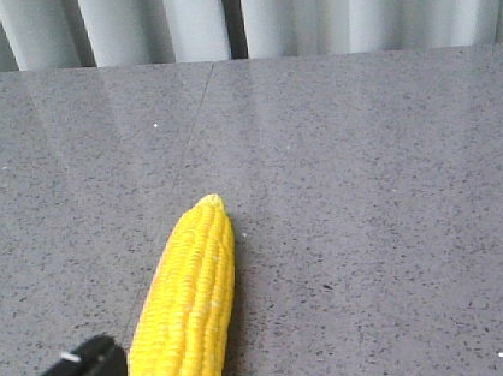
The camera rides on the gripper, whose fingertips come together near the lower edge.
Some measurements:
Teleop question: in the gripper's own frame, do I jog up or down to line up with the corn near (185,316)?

down

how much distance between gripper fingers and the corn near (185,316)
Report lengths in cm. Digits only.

19.9

